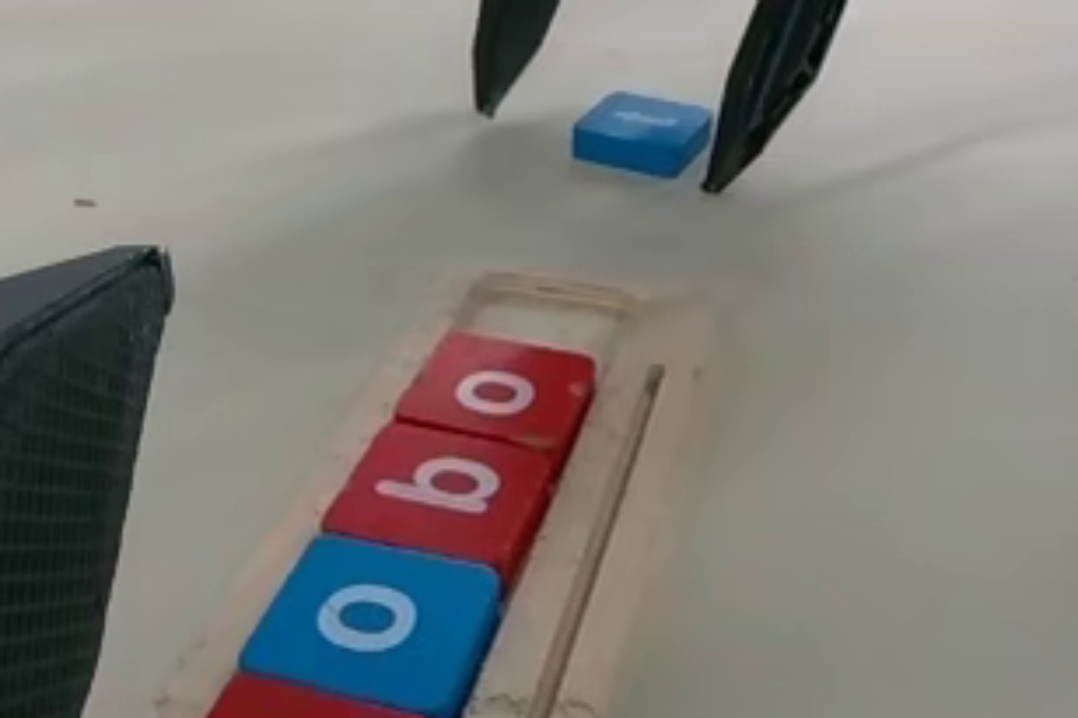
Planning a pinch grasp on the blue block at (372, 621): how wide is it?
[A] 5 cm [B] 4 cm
[B] 4 cm
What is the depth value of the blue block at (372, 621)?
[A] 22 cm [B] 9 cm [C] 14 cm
[A] 22 cm
